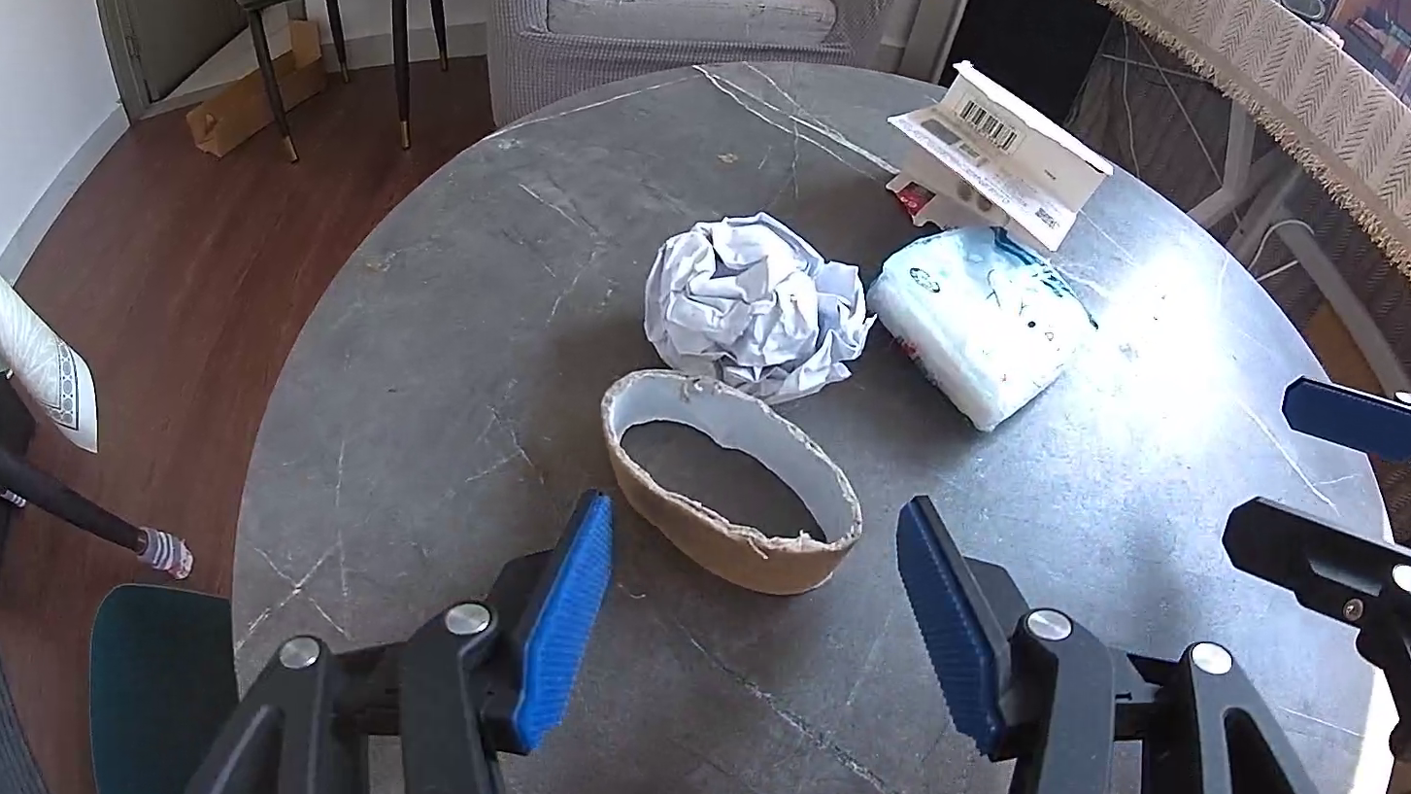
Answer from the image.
The tissue pack @ column 982, row 322 to the opened white carton @ column 1001, row 161, how far? [millimeters] A rough figure will do.
86

The round grey marble table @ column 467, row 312 to the crumpled paper ball @ column 758, row 307, how far? [millimeters] A rough figure will do.
90

How wide is the crumpled paper ball, so I know how far to open the claw? [millimeters] A rough figure will do.
56

